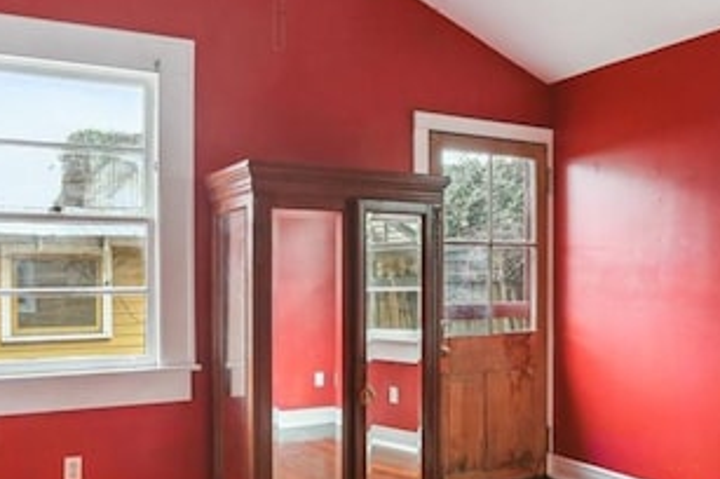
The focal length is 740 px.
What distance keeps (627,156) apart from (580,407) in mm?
1536

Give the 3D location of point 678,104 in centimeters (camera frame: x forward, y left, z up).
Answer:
(403, -170, 71)

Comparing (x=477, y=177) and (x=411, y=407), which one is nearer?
(x=411, y=407)

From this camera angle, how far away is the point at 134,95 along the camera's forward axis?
363 centimetres

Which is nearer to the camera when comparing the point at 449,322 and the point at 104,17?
the point at 104,17

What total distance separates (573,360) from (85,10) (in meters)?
3.34

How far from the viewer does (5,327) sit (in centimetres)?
330

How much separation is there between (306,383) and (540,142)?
2.39 m

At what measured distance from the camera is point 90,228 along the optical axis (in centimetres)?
348

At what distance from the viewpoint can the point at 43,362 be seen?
3364mm

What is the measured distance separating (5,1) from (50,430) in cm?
191

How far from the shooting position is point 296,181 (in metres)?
3.28

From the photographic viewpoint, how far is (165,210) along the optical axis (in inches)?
142

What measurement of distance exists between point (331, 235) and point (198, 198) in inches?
29.2

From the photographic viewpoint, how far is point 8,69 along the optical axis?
11.1 ft

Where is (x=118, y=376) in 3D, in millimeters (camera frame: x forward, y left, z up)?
(3433, 1130, -647)

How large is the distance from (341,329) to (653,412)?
1.91 meters

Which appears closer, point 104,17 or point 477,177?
point 104,17

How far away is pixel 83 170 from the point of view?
3490 mm

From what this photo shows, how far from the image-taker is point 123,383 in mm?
3446

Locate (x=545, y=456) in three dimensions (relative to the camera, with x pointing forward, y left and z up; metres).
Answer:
(4.69, -1.19, -1.41)
